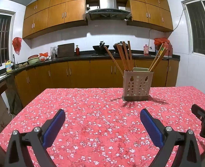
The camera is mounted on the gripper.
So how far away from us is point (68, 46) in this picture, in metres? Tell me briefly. Point (68, 46) has a depth from the camera of 1.83 meters.
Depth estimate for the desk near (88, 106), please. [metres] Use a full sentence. By my estimate, the desk near (88, 106) is 0.38 meters from the camera.
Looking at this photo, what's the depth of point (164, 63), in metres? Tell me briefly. The depth of point (164, 63) is 1.48 meters.
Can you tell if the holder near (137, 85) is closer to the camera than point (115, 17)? yes
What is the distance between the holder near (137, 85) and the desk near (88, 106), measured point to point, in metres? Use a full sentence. Measured in 3D, the distance from the holder near (137, 85) to the desk near (88, 106) is 0.23 meters.
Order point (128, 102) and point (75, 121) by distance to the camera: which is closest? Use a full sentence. Looking at point (128, 102) and point (75, 121), what sits nearer the lens is point (75, 121).
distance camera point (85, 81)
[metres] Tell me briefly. Point (85, 81) appears at a camera distance of 1.57 meters.
